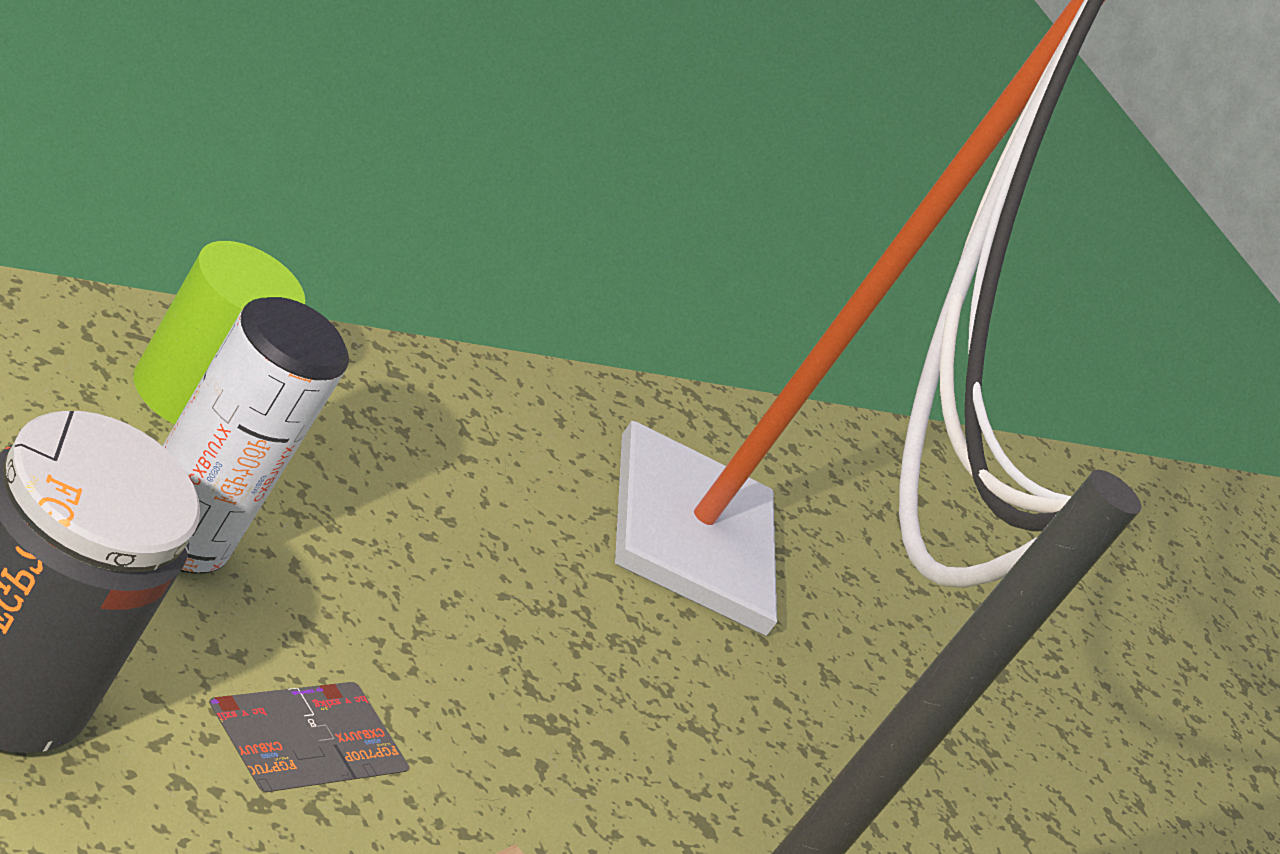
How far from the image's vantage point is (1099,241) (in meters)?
3.893

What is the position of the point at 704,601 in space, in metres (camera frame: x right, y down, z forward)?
(0.035, 0.095, 1.420)

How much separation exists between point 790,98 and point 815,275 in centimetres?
46.5

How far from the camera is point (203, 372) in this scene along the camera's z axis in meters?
1.279

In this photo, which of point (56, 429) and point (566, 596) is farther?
point (566, 596)

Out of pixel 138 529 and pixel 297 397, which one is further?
pixel 297 397

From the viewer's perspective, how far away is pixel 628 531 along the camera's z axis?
1.414 metres

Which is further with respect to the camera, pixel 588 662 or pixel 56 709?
pixel 588 662

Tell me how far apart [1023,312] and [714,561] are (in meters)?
2.187

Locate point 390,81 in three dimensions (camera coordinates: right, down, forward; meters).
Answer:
(-0.294, -0.408, 3.089)

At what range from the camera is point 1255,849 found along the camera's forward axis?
154.1 cm

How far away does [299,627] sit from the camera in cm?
123.1

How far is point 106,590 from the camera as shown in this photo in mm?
1019

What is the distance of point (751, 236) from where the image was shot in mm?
3289

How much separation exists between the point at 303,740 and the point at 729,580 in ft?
1.080

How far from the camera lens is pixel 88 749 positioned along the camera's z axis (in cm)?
110.0

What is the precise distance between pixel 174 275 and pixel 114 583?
1568 millimetres
